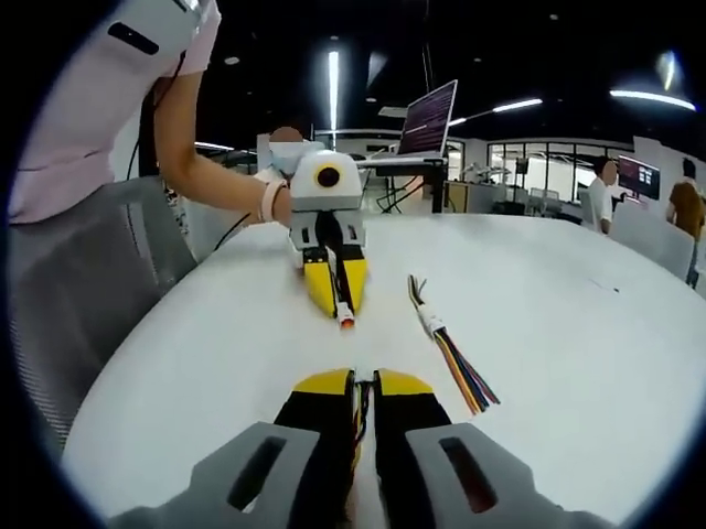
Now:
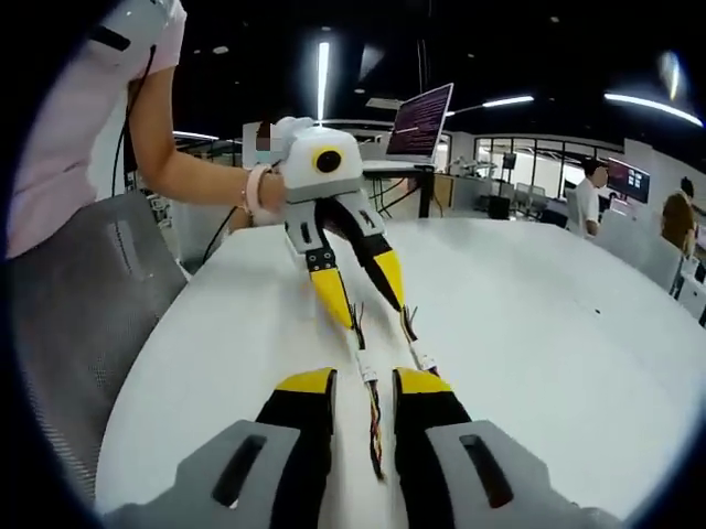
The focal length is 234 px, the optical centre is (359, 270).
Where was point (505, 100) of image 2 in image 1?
[515, 104]
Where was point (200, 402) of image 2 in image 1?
[188, 367]
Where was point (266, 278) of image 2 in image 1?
[274, 261]
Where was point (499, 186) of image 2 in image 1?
[513, 192]
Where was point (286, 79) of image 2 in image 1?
[298, 89]
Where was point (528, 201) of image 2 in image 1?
[543, 205]
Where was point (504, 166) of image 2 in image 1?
[517, 172]
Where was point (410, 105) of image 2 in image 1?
[419, 105]
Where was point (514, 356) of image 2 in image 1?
[533, 329]
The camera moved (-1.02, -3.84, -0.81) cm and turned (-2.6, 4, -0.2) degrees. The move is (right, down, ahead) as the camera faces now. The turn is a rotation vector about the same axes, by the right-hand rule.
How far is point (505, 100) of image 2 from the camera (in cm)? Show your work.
Same point in image 1: (515, 104)
Lens distortion: too large to triangulate
Depth ≈ 307.9 cm
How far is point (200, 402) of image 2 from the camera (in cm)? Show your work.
Same point in image 1: (188, 367)
Lens distortion: too large to triangulate
Depth ≈ 12.9 cm
